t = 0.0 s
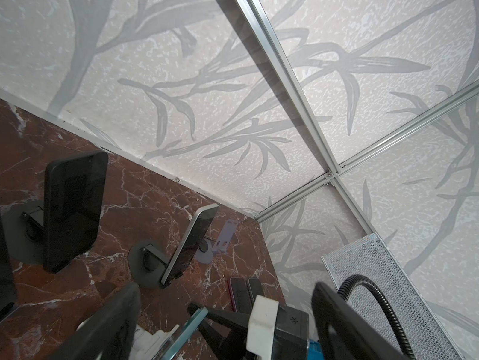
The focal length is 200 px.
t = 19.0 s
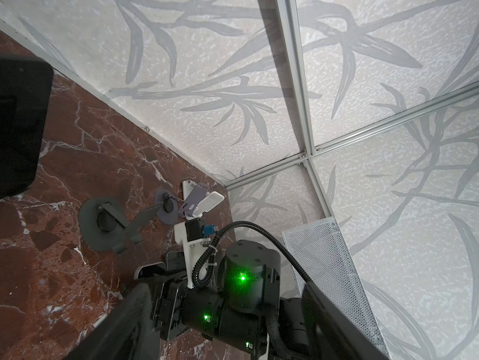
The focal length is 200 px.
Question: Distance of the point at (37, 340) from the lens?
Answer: It's 20.6 cm away.

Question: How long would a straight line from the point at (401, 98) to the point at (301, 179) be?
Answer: My estimate is 40.4 cm.

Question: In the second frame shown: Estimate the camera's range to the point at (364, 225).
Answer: It's 72.6 cm away.

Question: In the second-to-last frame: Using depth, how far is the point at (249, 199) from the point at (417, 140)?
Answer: Straight line: 63.0 cm.

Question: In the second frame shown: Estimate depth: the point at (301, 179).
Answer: The camera is 85.6 cm from the point at (301, 179).

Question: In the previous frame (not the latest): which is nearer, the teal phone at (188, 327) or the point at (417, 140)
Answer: Should be the teal phone at (188, 327).

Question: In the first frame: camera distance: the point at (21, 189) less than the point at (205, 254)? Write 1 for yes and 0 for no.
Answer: 1

